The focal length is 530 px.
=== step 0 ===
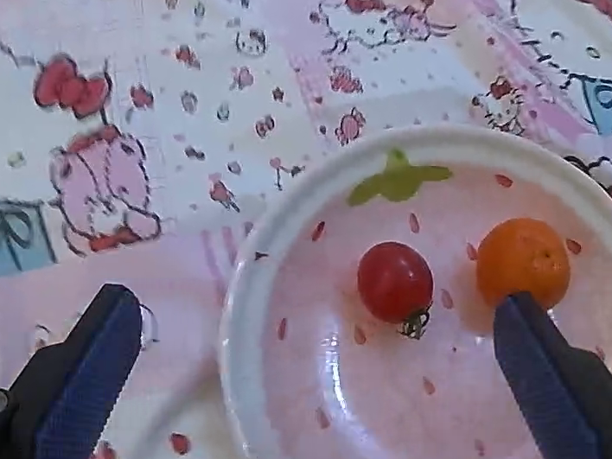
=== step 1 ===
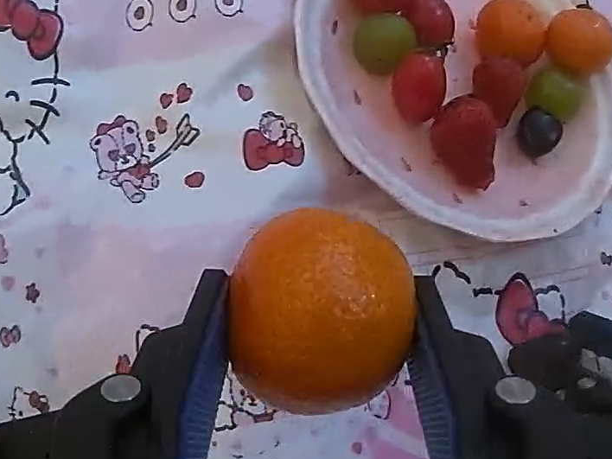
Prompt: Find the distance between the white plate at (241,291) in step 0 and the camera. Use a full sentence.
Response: The camera sees the white plate at (241,291) in step 0 at a depth of 19.5cm.

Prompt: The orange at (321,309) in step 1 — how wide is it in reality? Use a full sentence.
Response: The width of the orange at (321,309) in step 1 is 3.8cm.

